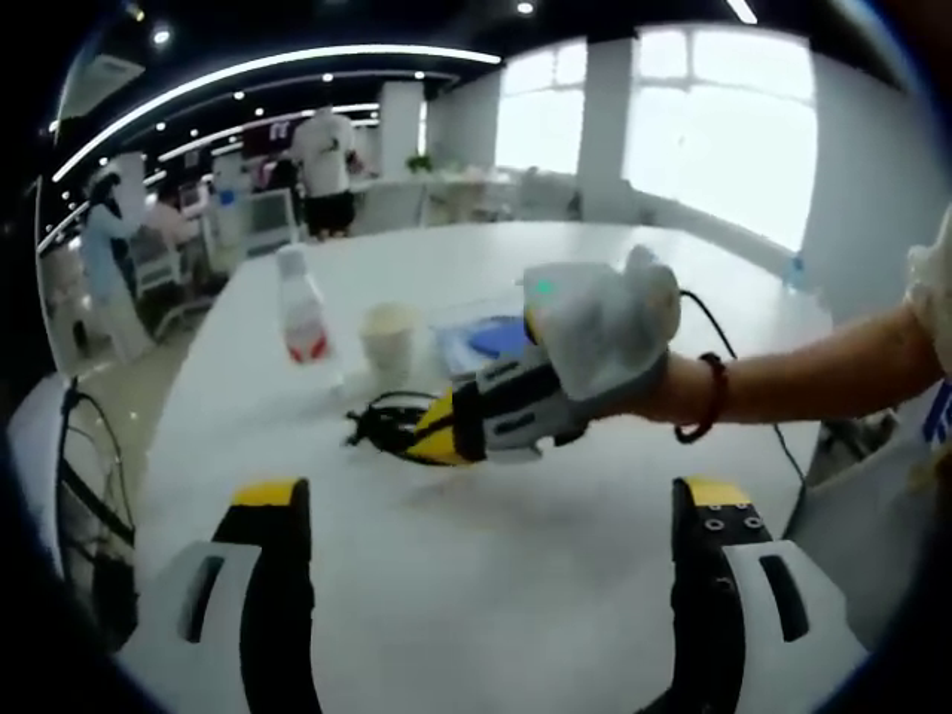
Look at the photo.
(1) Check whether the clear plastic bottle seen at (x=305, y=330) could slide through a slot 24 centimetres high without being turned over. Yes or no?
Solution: Yes.
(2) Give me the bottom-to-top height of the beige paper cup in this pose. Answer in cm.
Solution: Its top is 7.8 centimetres up.
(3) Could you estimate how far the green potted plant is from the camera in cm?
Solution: Roughly 304.0 centimetres.
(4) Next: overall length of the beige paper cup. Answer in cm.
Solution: That's around 9.3 centimetres.
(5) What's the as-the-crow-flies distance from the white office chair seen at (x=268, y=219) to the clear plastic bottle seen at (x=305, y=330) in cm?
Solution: Just about 210.8 centimetres.
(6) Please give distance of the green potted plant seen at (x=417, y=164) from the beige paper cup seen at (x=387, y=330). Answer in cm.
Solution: approx 348.3 centimetres
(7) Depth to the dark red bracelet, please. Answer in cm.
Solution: About 17.2 centimetres from the camera.
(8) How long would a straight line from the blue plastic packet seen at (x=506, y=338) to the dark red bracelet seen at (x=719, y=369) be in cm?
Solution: 29.3 centimetres
